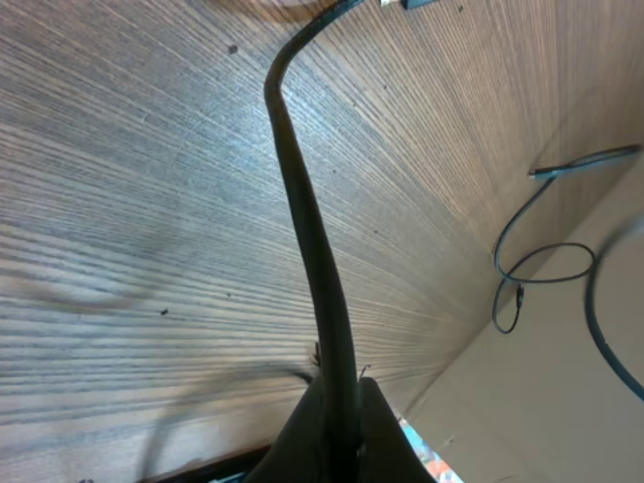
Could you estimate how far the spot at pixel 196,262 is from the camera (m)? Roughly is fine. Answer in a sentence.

The distance from the camera to the spot at pixel 196,262 is 0.24m.

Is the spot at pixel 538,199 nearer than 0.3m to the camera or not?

Nope.

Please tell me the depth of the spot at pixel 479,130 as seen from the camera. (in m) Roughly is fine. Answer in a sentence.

The distance between the lens and the spot at pixel 479,130 is 0.35m.

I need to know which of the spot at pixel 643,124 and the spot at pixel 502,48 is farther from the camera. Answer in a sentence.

Of the spot at pixel 643,124 and the spot at pixel 502,48, the more remote from the camera is the spot at pixel 643,124.

